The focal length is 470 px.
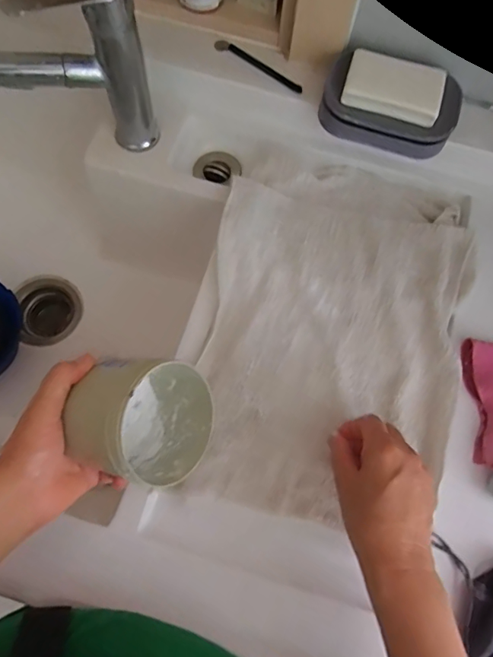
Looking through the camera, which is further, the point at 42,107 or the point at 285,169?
the point at 42,107

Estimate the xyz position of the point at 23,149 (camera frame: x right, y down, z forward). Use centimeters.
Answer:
(-39.8, -32.0, 83.0)

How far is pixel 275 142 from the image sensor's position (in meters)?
0.557

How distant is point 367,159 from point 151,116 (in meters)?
0.269

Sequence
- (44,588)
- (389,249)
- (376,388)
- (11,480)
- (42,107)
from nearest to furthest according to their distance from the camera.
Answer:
(11,480) → (44,588) → (376,388) → (389,249) → (42,107)

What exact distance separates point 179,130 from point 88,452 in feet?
1.312

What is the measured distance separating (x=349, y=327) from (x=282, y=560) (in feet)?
0.777

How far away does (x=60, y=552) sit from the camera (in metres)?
0.400

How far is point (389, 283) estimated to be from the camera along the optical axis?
50.7 centimetres

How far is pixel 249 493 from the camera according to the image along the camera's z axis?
430 mm

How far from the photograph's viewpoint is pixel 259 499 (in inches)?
16.87

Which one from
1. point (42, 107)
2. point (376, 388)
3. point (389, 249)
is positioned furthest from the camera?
point (42, 107)

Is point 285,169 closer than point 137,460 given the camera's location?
No

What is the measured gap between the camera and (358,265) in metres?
0.518

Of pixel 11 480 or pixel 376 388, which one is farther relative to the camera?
pixel 376 388

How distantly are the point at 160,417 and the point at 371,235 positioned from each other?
1.016 feet

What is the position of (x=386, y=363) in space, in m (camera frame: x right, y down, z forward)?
(0.146, 0.036, 0.483)

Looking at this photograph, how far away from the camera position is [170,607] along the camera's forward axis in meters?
0.399

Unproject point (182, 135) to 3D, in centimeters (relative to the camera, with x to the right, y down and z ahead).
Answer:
(-8.0, -24.4, 58.8)

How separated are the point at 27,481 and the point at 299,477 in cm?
23.3

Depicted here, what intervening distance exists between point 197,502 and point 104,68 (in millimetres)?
430

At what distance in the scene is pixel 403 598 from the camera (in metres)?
0.315

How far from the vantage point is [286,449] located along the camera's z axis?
44.8 cm
